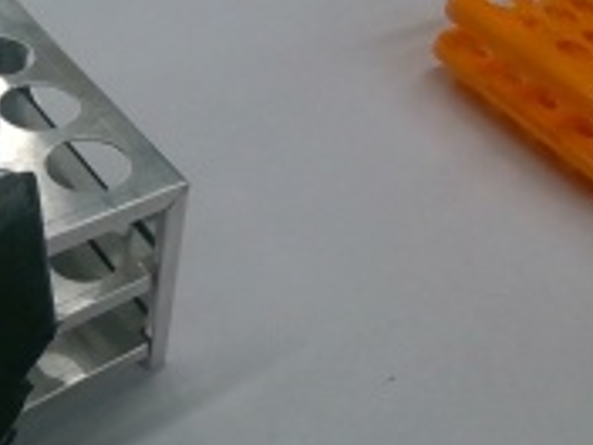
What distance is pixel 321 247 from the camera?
26.7 cm

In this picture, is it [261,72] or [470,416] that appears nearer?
[470,416]

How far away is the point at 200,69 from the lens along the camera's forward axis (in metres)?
0.33

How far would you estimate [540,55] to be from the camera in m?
0.30

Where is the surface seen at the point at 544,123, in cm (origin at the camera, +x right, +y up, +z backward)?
(11.0, 4.4, -31.7)

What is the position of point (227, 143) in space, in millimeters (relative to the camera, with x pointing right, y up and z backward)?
(-28, 32, -298)

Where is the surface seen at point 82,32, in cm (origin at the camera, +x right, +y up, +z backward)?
(-9.6, 8.6, -33.0)

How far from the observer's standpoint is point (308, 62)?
349mm

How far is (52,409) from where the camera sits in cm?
20.6

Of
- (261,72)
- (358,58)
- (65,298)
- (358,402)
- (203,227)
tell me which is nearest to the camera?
(65,298)

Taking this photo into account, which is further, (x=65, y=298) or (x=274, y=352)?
(x=274, y=352)

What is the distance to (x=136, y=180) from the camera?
170 mm

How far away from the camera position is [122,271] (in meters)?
0.19

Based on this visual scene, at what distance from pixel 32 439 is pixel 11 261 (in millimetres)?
136

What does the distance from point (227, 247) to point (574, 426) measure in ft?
0.42

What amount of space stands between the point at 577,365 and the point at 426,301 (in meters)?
0.06

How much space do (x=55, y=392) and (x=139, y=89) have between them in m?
0.15

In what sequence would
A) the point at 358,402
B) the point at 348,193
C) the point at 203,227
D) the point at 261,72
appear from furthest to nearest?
the point at 261,72, the point at 348,193, the point at 203,227, the point at 358,402

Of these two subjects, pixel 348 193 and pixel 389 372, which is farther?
pixel 348 193

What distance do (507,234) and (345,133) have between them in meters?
0.08

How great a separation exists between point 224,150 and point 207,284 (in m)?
0.07

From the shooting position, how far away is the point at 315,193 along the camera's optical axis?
0.940ft

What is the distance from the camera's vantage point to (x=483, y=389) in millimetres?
237
